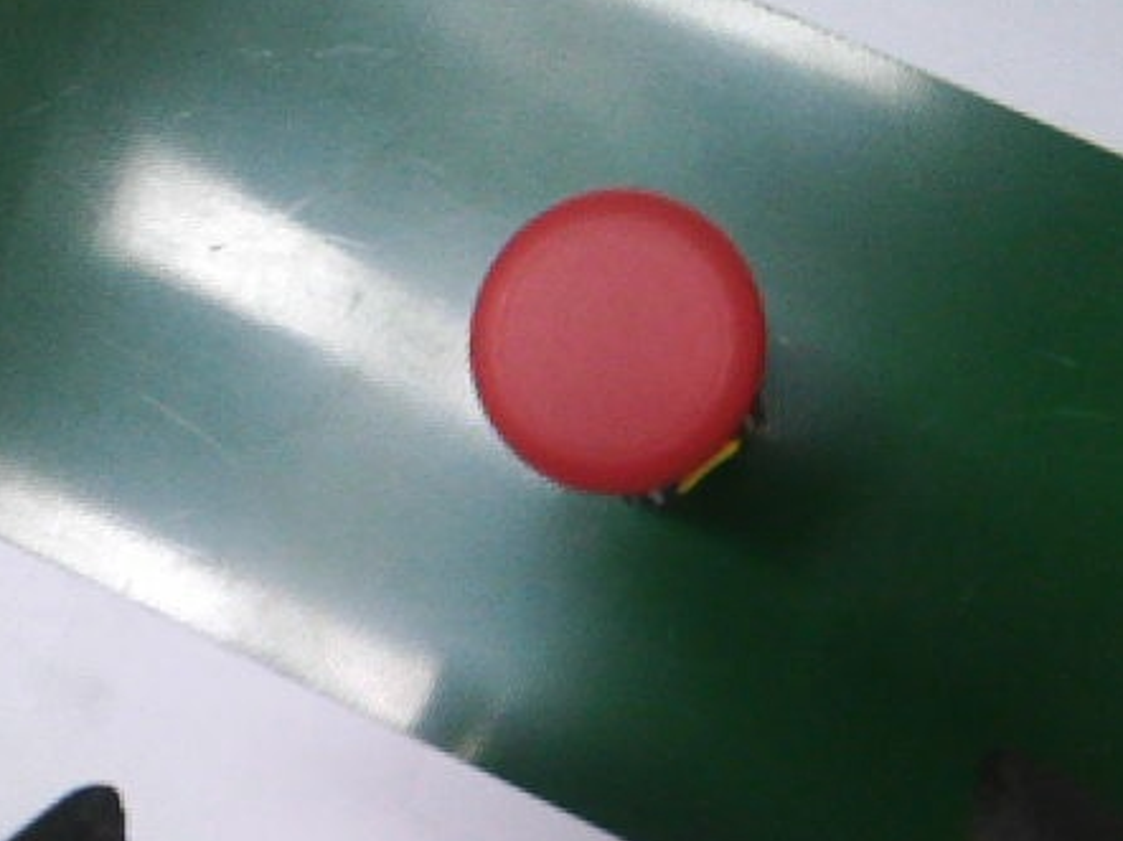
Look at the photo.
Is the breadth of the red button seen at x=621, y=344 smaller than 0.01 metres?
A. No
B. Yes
A

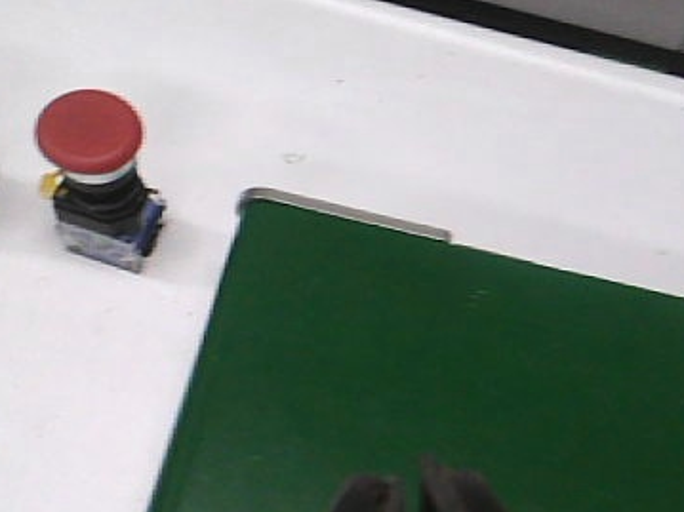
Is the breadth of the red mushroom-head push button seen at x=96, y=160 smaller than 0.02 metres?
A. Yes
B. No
B

